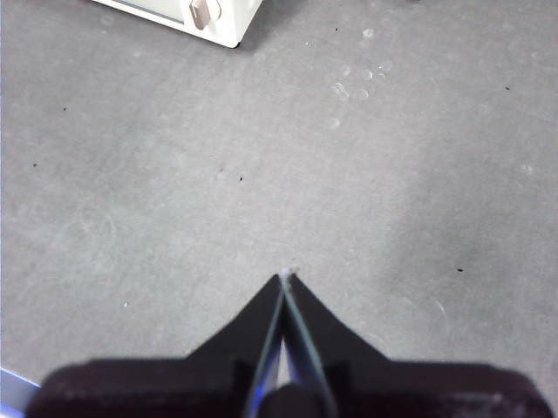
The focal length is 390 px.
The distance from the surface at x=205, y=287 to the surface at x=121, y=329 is 8.4 cm.
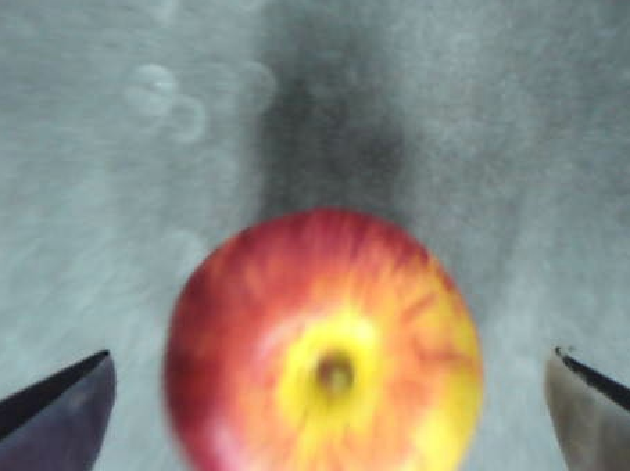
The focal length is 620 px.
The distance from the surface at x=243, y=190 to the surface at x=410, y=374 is 9.1 cm.
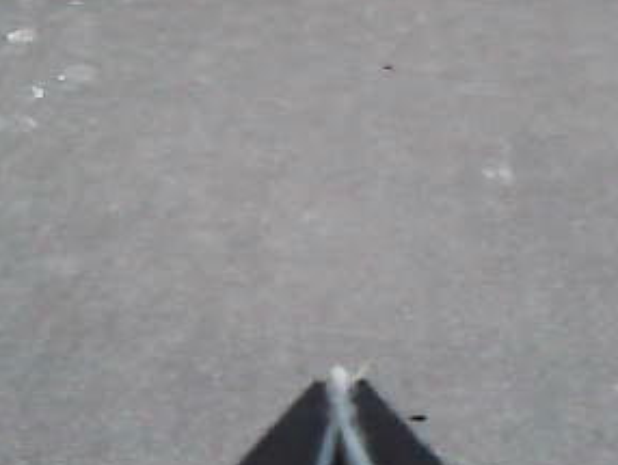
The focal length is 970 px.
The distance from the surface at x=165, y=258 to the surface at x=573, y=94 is 23.4 cm.
